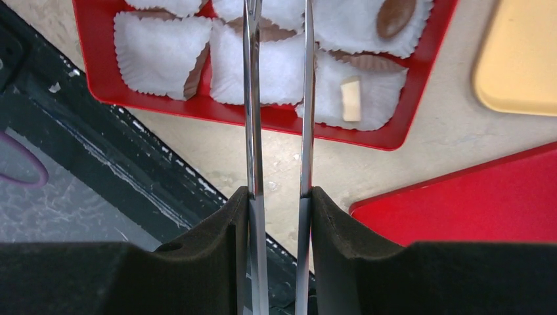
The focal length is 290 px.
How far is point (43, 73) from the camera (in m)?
0.275
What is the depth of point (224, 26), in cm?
23.2
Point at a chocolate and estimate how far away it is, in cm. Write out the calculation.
Position in the image: (395, 13)
Edges: (377, 20), (409, 20)
Span in the image = 409 - 377 = 32 px
True span: about 2.4 cm
Distance from the camera = focal length * true span / span in the image = 290 * 2.4 / 32 = 21.8 cm
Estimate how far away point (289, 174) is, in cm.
30.9
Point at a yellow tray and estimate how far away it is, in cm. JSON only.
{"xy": [515, 73], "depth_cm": 24.0}
